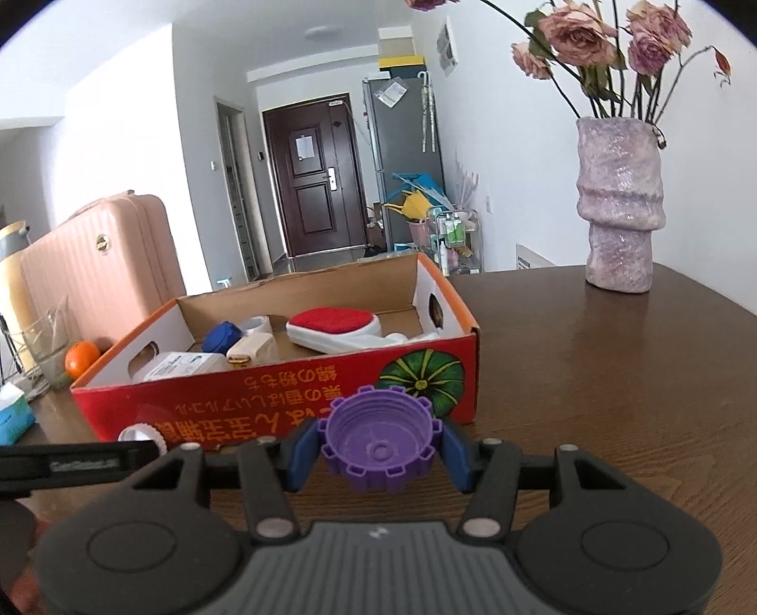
Input: For a time-of-flight sensor at the lens, would the lilac vase or the purple toothed cap @ 379,436 return its echo later? Answer the lilac vase or the purple toothed cap @ 379,436.
Output: The lilac vase
Input: If this photo were rotated 90 degrees counterclockwise, would the lilac vase end up nearer the top or bottom?
Output: Top
Input: Tracing a straight line with your finger from the purple toothed cap @ 379,436 toward the lilac vase, do you move right or left?
Output: Right
Input: When the box @ 214,410 is dragged toward the photo's centre, which side of it trails, right or left?
Output: Left
